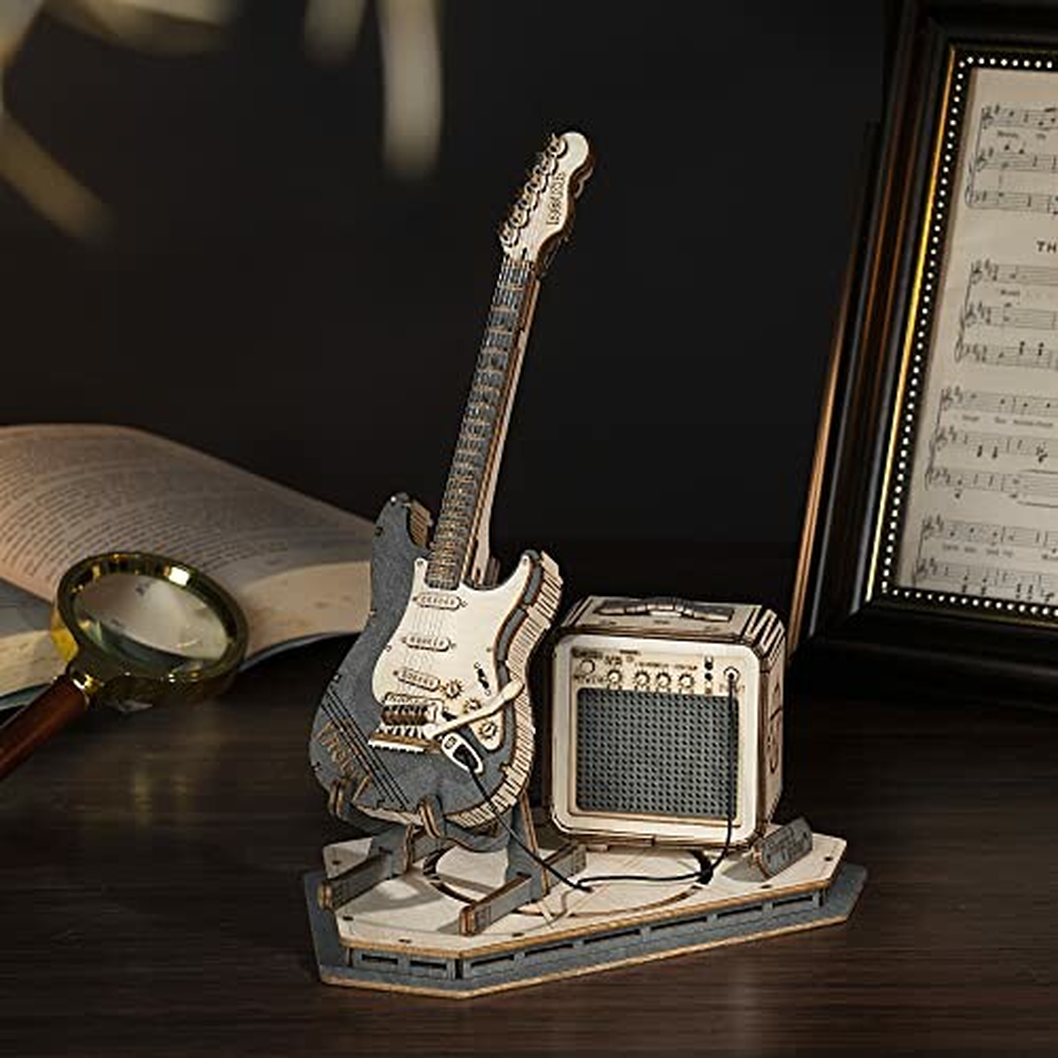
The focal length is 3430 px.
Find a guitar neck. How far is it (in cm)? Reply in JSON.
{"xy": [481, 434], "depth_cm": 96.0}
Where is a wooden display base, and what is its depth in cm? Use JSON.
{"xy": [559, 919], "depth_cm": 94.3}
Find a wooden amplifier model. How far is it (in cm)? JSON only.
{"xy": [667, 722], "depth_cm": 98.2}
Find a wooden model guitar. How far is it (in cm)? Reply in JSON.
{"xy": [451, 597], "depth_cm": 95.5}
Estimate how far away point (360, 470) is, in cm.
141.7
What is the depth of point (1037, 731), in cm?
112.1
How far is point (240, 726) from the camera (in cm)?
113.0
